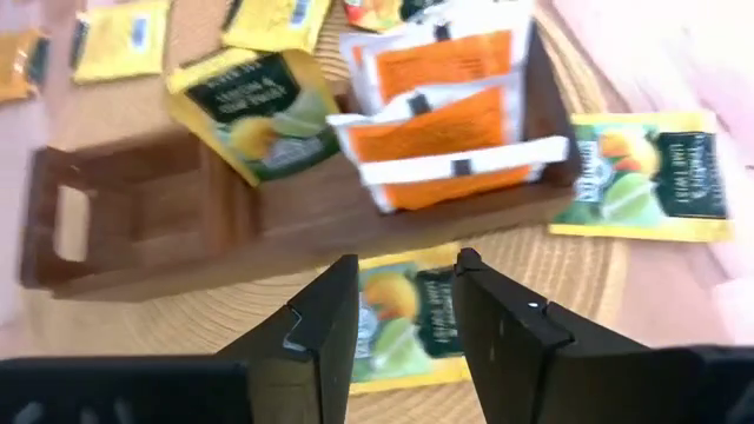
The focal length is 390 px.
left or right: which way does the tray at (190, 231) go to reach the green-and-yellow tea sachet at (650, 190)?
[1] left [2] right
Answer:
2
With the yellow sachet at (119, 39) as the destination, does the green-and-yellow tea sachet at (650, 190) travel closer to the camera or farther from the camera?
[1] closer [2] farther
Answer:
2
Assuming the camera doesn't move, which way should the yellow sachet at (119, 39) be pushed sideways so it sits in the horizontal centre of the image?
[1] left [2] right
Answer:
2
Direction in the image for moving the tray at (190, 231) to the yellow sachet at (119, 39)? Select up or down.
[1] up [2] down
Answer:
1
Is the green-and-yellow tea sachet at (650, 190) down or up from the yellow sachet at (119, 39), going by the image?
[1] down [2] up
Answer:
1
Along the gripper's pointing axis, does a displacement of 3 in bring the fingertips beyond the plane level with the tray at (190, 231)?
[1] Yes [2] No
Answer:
2
